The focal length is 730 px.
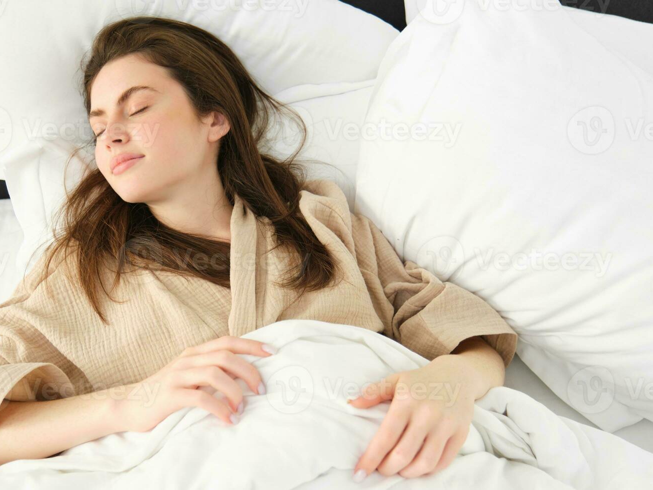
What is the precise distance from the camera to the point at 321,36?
4.28 ft

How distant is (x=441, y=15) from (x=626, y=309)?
515 mm

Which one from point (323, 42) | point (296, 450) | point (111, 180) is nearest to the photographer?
point (296, 450)

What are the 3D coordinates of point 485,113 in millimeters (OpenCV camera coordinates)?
(225, -188, 1084)

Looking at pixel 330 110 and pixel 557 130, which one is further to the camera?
pixel 330 110

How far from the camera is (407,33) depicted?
1.22 m

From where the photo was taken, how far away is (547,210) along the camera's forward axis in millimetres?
1061

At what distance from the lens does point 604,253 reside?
1.06 m

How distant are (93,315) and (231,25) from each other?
22.3 inches

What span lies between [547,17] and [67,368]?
0.87 m

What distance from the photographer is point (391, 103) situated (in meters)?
1.19

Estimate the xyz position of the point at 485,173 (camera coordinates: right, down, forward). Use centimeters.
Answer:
(22, -10, 108)

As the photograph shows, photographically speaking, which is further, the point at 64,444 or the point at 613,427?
the point at 613,427

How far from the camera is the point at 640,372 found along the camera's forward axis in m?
1.09

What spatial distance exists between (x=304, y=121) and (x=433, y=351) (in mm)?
474

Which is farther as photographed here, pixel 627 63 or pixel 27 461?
pixel 627 63

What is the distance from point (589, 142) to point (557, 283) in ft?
0.66

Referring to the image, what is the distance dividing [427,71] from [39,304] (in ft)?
2.22

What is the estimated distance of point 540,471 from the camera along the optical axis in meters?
0.92

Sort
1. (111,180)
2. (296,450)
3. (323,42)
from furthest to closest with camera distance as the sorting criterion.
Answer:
(323,42), (111,180), (296,450)

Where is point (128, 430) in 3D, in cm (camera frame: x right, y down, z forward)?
(-25, 23, 89)

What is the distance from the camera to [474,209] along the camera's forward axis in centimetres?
110

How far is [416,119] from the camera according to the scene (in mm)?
1136
